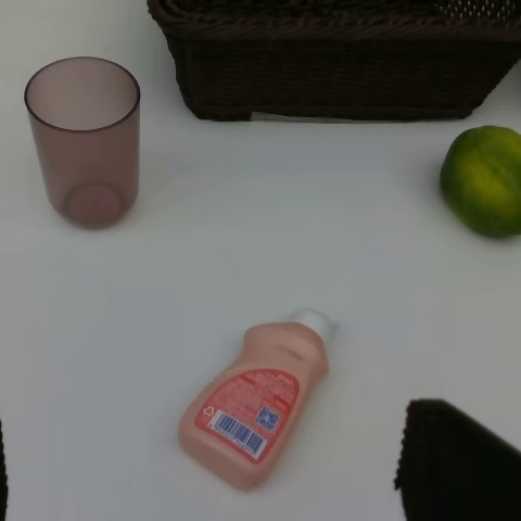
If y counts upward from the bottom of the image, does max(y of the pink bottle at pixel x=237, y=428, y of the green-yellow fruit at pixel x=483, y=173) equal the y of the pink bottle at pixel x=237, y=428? no
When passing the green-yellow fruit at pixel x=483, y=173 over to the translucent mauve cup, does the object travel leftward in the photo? yes
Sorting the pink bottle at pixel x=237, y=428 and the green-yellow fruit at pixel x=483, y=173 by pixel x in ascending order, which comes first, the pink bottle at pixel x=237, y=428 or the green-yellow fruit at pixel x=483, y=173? the pink bottle
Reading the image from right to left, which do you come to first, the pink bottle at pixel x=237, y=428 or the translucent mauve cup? the pink bottle
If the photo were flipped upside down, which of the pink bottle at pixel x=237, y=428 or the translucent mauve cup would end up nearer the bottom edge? the translucent mauve cup
